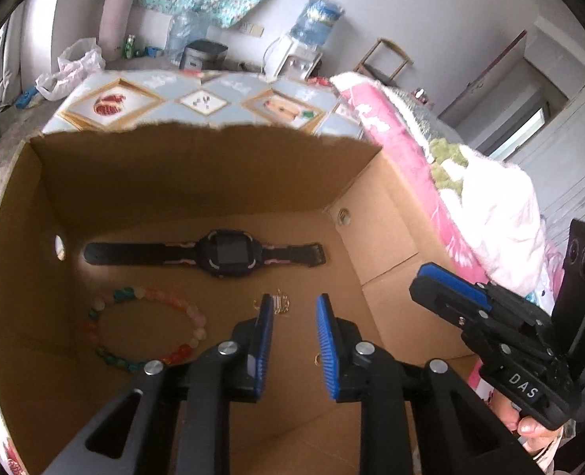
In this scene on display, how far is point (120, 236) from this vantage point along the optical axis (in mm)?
168

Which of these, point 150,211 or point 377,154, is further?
point 377,154

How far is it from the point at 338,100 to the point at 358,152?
0.333 m

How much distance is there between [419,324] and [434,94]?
2.459m

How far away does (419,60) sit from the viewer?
4.752 ft

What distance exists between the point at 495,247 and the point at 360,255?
0.382 metres

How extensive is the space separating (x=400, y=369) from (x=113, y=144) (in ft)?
0.581

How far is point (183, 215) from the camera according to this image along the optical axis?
197 mm

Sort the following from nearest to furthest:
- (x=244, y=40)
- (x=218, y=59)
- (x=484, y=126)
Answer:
(x=218, y=59)
(x=244, y=40)
(x=484, y=126)

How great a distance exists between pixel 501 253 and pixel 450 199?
0.593 ft

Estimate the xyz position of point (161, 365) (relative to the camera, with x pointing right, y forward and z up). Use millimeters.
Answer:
(-43, 64, -42)

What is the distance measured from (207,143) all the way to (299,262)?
0.138m

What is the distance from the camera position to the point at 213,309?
0.180 metres

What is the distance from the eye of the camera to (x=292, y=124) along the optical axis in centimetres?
36.8

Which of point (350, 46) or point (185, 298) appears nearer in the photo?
point (185, 298)

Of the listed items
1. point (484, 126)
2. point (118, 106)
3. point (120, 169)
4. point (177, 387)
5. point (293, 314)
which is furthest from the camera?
point (484, 126)

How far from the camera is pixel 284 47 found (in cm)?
124.2

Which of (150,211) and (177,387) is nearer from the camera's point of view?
(177,387)

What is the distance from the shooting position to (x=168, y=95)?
28.3cm

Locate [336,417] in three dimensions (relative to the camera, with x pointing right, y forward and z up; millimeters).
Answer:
(38, 165, -155)

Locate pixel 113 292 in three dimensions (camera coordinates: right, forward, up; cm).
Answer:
(-13.7, 14.6, -4.1)

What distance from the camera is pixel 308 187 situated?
9.24 inches

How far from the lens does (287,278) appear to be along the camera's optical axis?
8.77 inches
